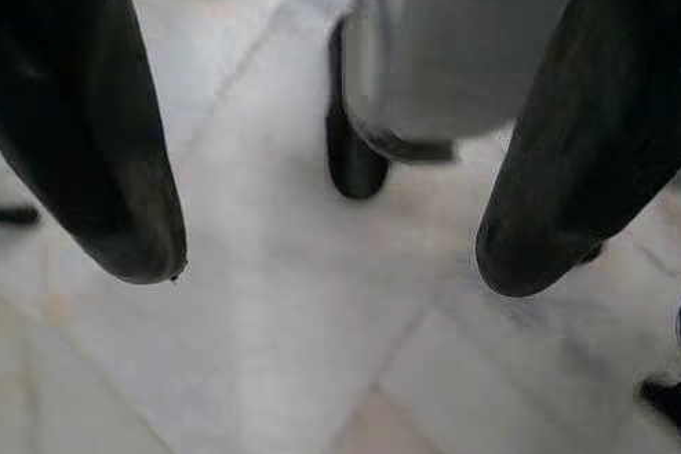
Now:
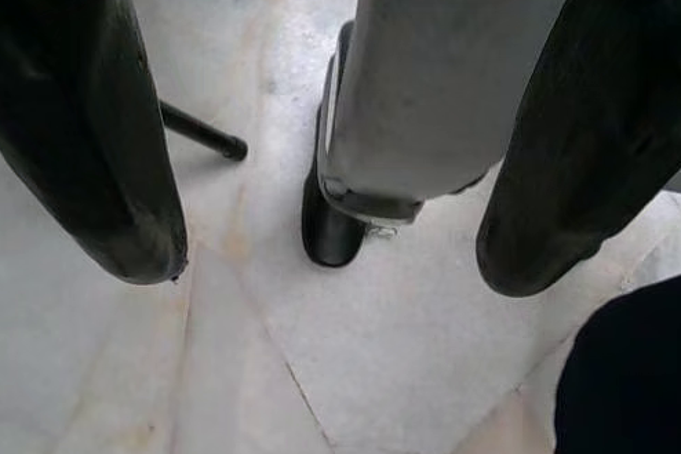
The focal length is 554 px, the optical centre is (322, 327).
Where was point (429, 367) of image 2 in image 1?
[281, 383]
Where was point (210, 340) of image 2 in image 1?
[56, 404]
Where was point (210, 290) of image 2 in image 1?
[43, 356]
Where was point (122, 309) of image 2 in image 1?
out of view
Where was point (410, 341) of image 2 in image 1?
[255, 361]
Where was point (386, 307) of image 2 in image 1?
[224, 332]
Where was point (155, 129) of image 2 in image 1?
on the gripper
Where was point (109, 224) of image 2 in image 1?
on the gripper
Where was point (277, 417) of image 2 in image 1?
out of view
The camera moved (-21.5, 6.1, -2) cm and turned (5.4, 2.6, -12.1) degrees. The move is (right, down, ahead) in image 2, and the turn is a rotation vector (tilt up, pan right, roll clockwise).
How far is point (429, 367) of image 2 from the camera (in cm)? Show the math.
In image 1: (281, 383)
Lens distortion: small
With the camera's turn undone = (281, 383) rotated by (-5.4, -2.6, 12.1) degrees = (238, 424)
Parallax in x = 238 - 429 = -191 px
Pixels from centre = 238 - 322 = -84 px
Depth = (focal length × move right - pixels from centre × move ahead) / parallax = (554 × (-21.5) - (-84) × (-2)) / (-191) = (-11911 - 168) / (-191) = -12079 / (-191) = 63.2 cm
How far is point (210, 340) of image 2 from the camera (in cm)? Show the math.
In image 1: (56, 404)
Lens distortion: small
With the camera's turn undone = (56, 404) rotated by (-5.4, -2.6, 12.1) degrees = (4, 397)
Parallax in x = 4 - 210 = -206 px
Pixels from centre = 4 - 322 = -318 px
Depth = (focal length × move right - pixels from centre × move ahead) / parallax = (554 × (-21.5) - (-318) × (-2)) / (-206) = (-11911 - 636) / (-206) = -12547 / (-206) = 60.9 cm
